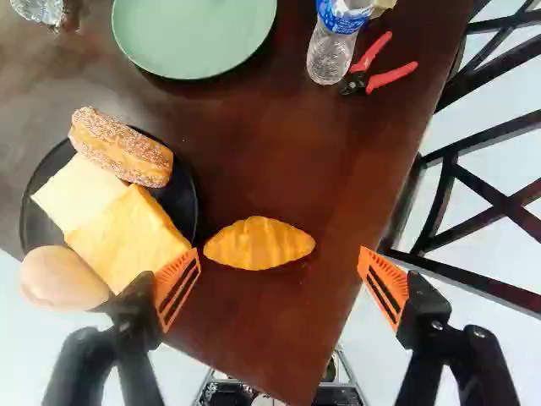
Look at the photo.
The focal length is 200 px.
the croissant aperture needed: 6.5 centimeters
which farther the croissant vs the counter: the counter
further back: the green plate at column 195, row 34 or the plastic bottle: the green plate
